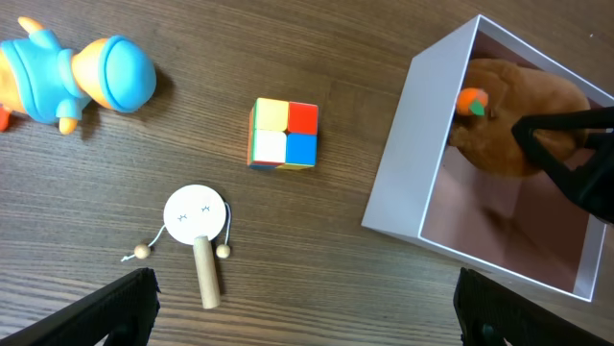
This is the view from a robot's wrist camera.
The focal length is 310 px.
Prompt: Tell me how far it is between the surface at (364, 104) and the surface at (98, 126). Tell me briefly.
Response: Measured in 3D, the distance from the surface at (364, 104) to the surface at (98, 126) is 242 millimetres.

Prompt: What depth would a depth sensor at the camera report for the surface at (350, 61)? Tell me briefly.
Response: The surface at (350, 61) appears at a camera distance of 320 millimetres.

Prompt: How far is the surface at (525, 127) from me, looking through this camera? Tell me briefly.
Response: In camera coordinates, the surface at (525, 127) has a depth of 231 millimetres.

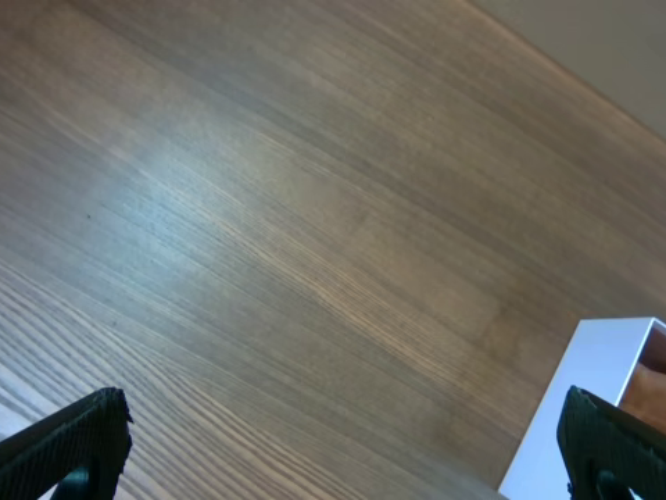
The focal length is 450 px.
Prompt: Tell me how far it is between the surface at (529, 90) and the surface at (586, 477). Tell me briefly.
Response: Measured in 3D, the distance from the surface at (529, 90) to the surface at (586, 477) is 507 millimetres.

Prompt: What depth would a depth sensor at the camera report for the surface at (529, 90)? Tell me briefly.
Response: The surface at (529, 90) appears at a camera distance of 503 millimetres.

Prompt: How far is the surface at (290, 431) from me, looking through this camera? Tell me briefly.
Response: In camera coordinates, the surface at (290, 431) has a depth of 398 millimetres.

